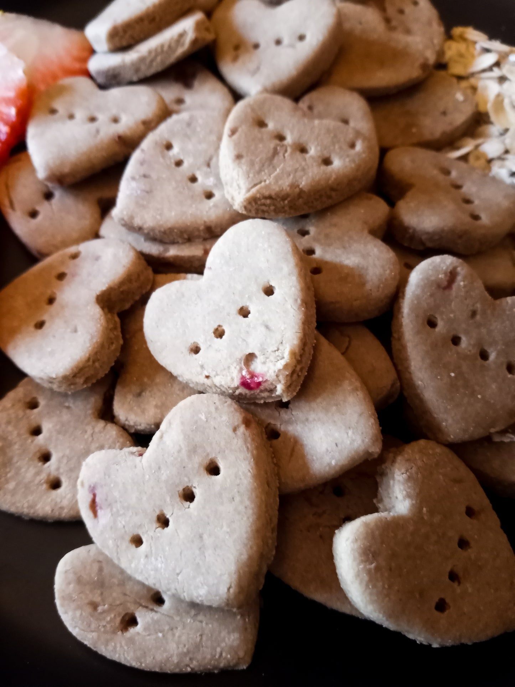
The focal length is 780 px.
(1) Is the pale biscuit seen at x=189, y=505 more than 8 cm wide, edge to edge?
Options: No | Yes
Solution: No
